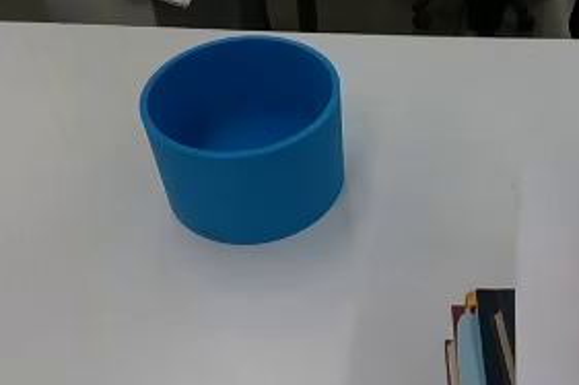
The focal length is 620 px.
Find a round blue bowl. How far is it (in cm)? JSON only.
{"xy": [242, 112], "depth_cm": 63.3}
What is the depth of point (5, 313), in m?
0.489
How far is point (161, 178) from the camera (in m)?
0.537
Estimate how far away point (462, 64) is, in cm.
70.7
